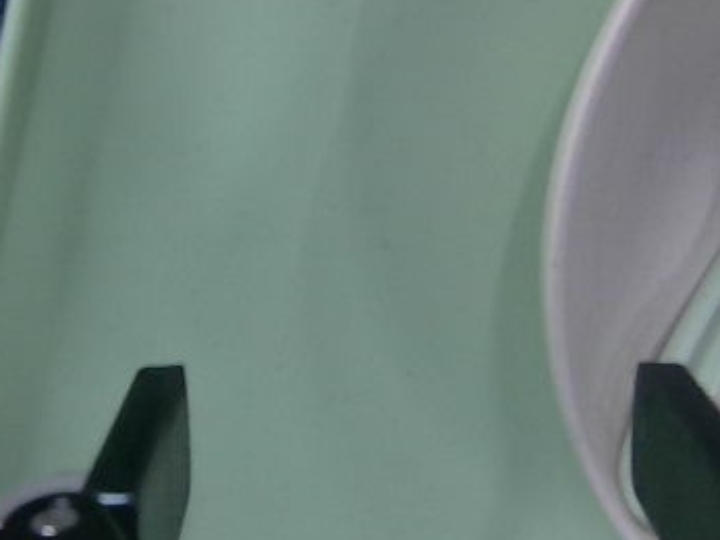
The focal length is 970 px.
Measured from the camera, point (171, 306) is 7.5 in away.
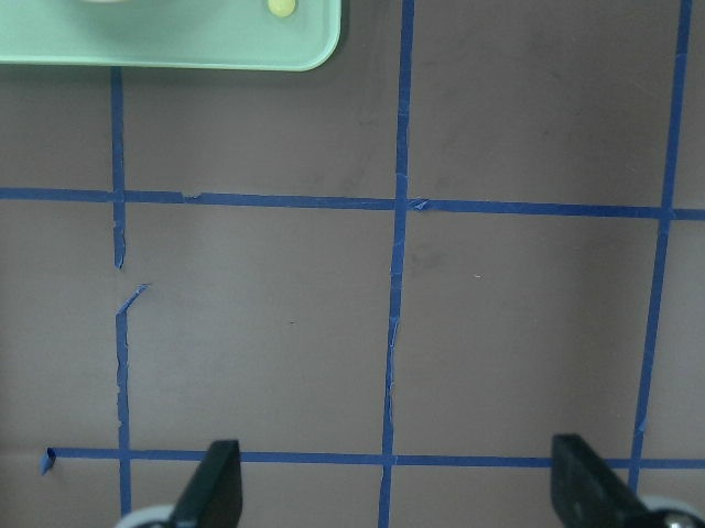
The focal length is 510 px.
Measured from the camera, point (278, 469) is 18.8 in away.
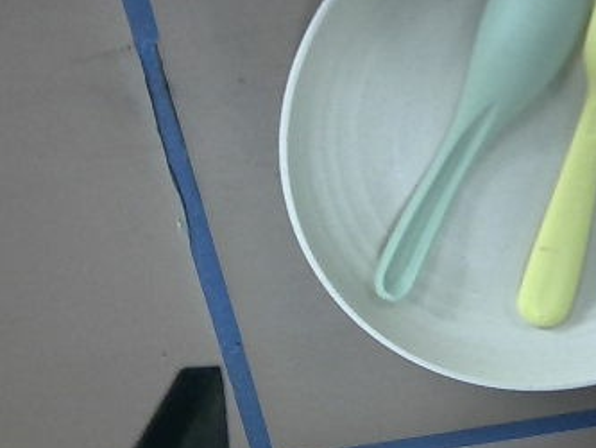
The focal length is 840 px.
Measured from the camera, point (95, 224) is 13.9 in away.
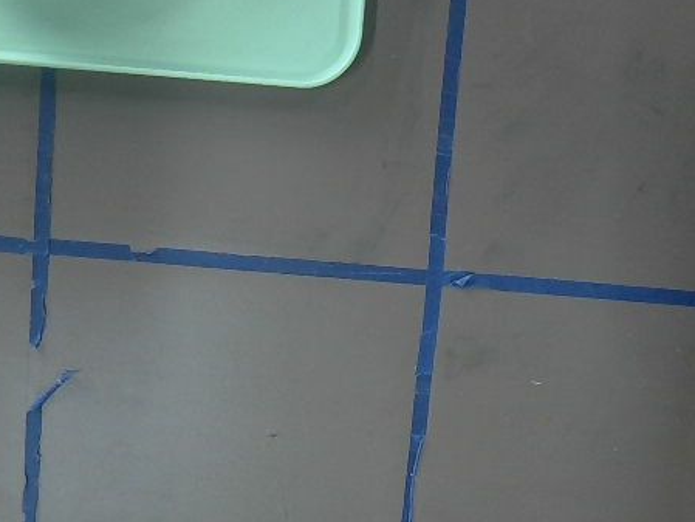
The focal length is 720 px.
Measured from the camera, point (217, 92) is 17.4 in away.
